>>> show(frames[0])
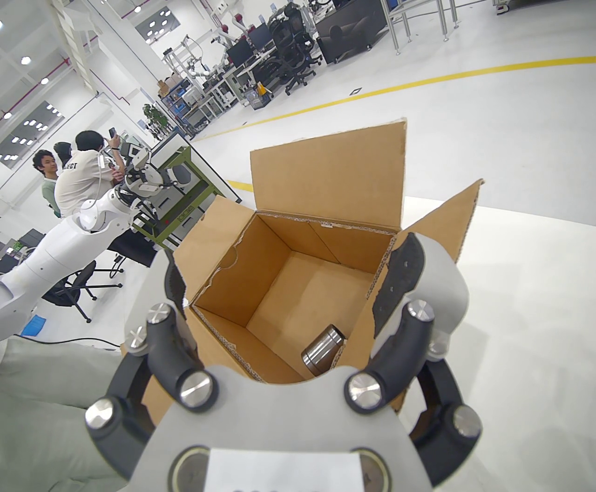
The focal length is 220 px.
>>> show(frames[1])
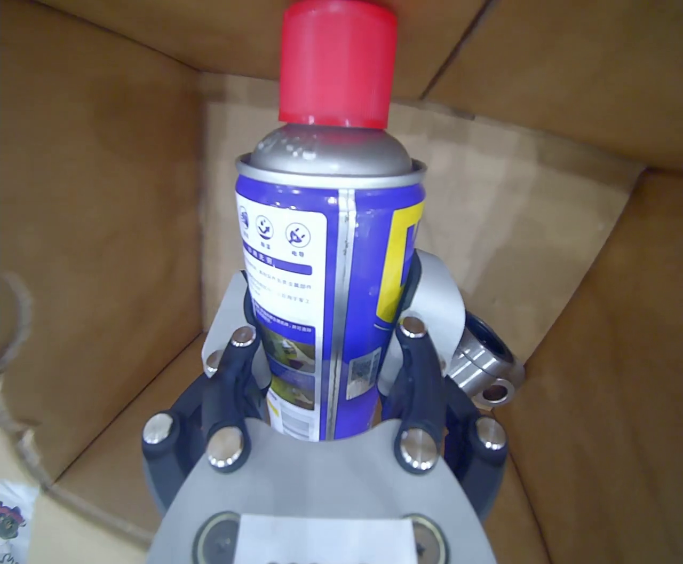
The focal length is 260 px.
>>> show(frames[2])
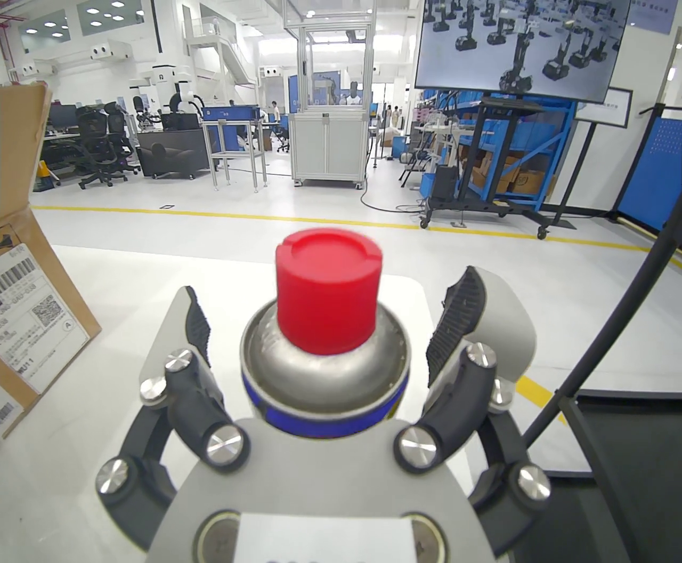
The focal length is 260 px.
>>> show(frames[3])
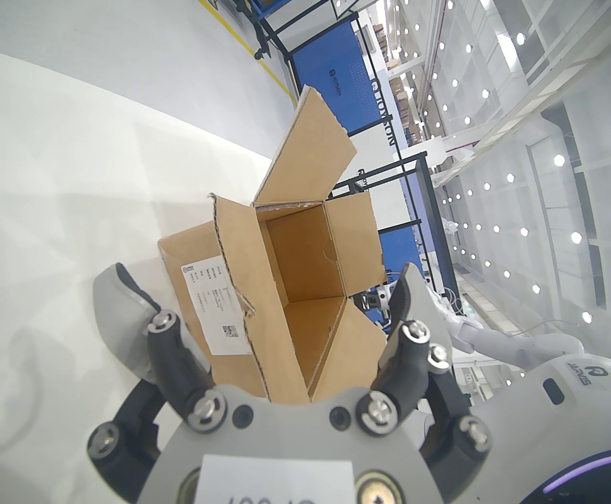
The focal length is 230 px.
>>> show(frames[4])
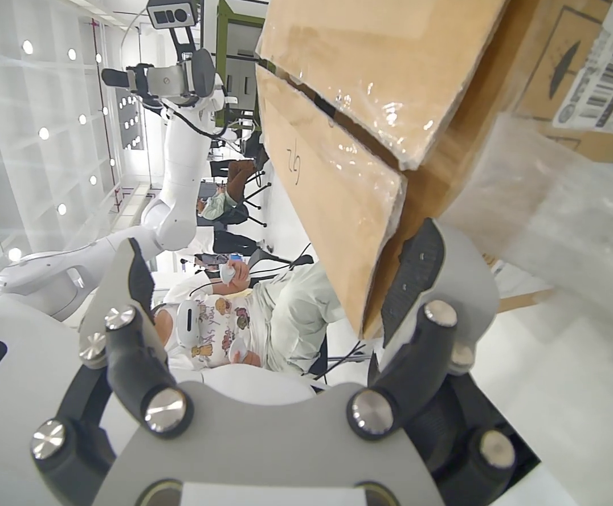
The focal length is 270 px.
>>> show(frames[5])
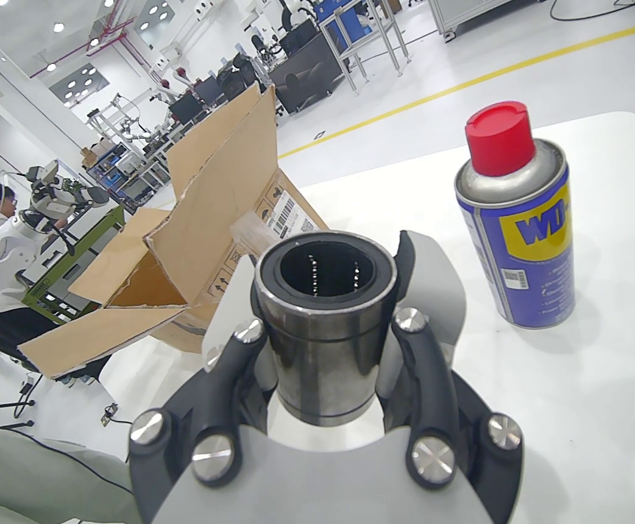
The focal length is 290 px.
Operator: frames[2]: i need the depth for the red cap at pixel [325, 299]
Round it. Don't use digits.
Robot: seven centimetres
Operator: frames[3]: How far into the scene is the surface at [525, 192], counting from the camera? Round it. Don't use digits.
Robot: four hundred three centimetres
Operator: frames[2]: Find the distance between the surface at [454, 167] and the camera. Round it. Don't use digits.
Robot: two hundred twenty-four centimetres
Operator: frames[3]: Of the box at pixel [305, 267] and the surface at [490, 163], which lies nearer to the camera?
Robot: the box at pixel [305, 267]
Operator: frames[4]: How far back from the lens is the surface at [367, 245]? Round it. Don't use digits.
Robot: thirteen centimetres
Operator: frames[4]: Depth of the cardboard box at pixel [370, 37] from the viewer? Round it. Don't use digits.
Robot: eleven centimetres
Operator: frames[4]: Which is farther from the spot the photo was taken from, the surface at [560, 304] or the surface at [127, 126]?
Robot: the surface at [127, 126]
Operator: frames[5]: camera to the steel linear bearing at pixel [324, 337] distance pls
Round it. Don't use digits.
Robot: nine centimetres
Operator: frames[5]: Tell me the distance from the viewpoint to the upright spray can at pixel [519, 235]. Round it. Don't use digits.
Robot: seventeen centimetres
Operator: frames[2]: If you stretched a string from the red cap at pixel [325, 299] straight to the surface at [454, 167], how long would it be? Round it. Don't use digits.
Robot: two hundred sixty-two centimetres
